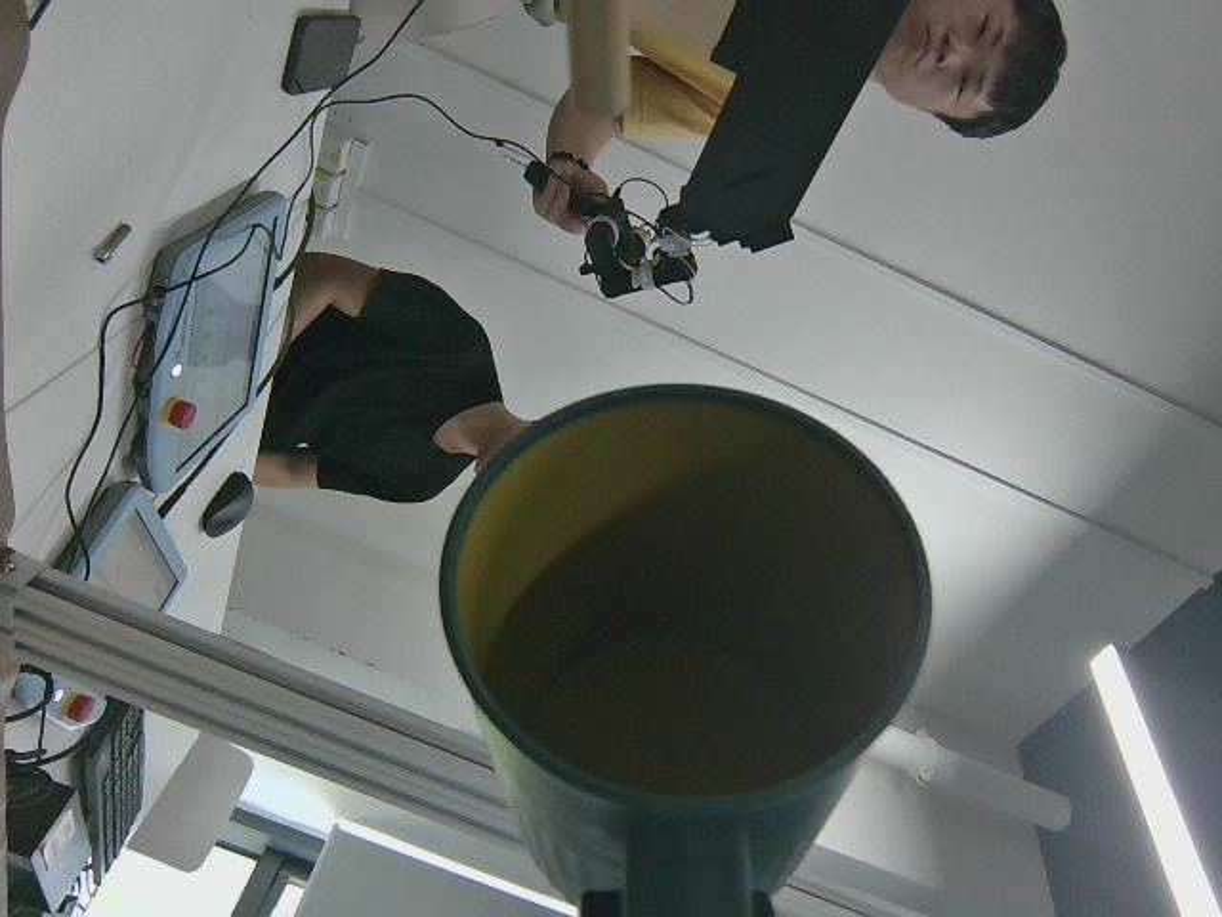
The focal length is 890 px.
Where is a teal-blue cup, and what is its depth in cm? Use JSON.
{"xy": [684, 577], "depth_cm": 20.2}
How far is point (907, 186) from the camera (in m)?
2.23
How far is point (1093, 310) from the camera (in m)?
2.34
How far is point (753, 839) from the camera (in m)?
0.13
